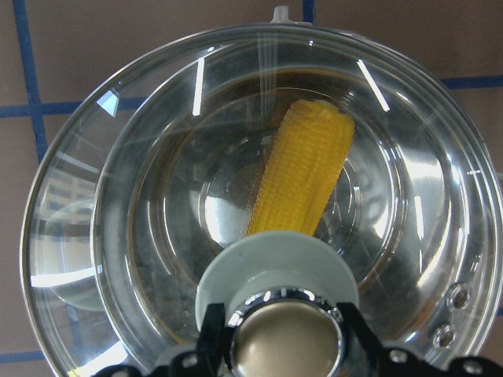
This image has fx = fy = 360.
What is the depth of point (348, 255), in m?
0.303
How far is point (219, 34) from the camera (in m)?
0.174
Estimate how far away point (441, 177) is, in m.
0.226
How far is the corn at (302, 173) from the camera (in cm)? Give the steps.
Physical span ≈ 4.9 cm
Edges: (268, 160), (334, 186)
Span in the image = √((334 - 268)² + (186 - 160)²) = 71 px
Depth = focal length · physical span / span in the image = 360 · 4.9 / 71 = 24.8 cm
